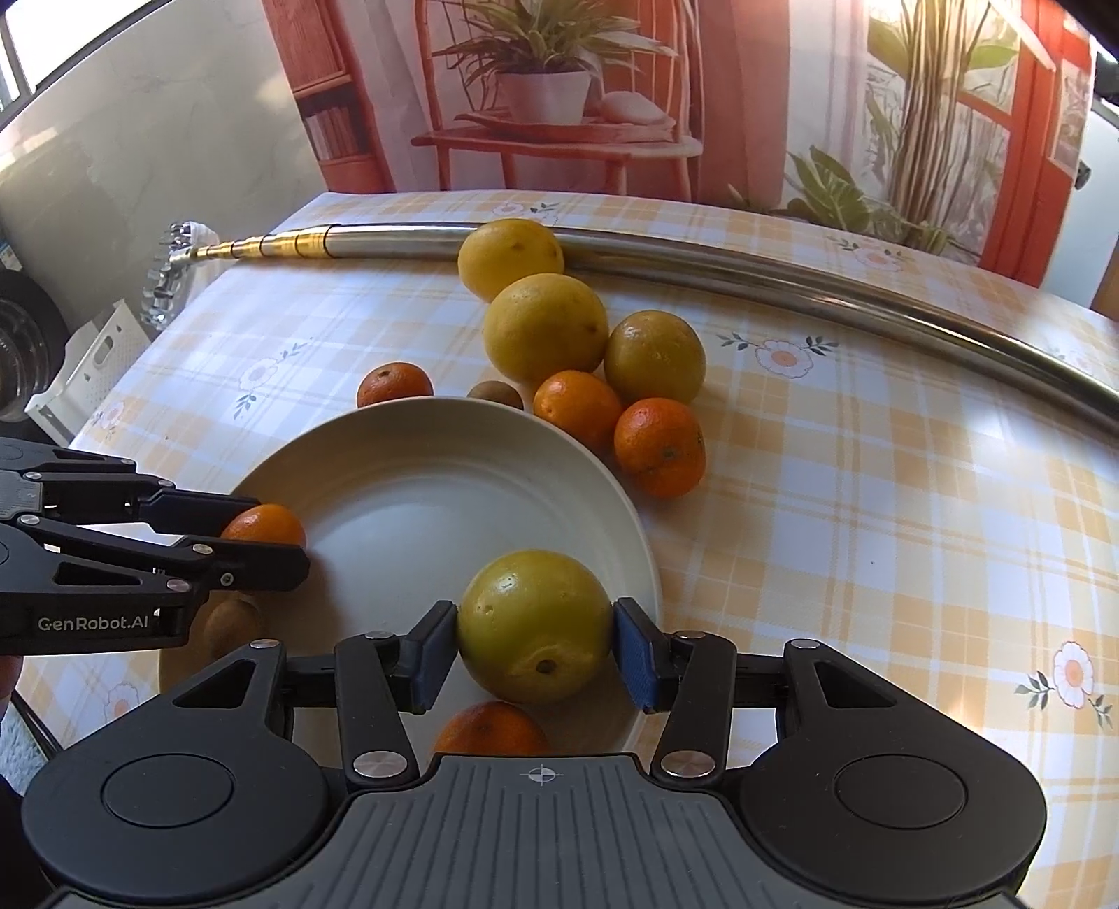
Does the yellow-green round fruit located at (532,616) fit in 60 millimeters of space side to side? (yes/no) Yes.
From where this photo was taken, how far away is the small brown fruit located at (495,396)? 231 millimeters.
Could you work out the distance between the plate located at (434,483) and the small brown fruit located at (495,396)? 47 millimeters.
